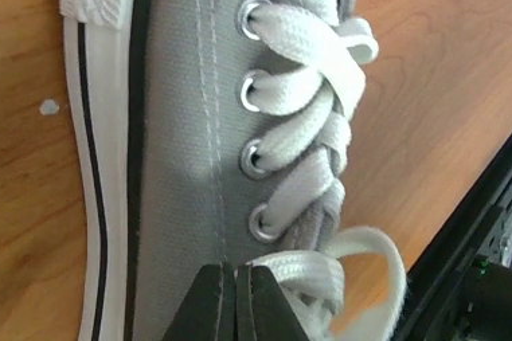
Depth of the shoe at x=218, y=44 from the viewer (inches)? 4.3
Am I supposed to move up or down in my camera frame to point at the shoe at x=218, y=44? up
